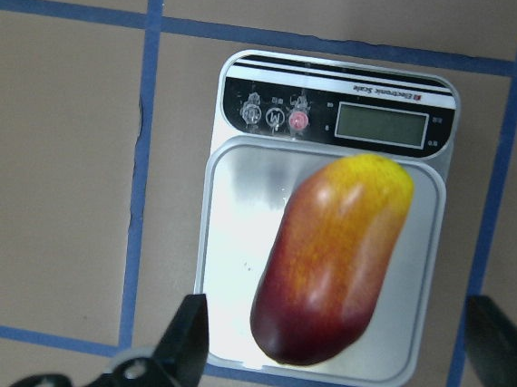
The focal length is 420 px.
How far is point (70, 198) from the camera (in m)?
0.295
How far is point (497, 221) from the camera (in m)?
0.286
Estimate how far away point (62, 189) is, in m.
0.295
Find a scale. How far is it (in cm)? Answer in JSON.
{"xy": [293, 112], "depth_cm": 27.0}
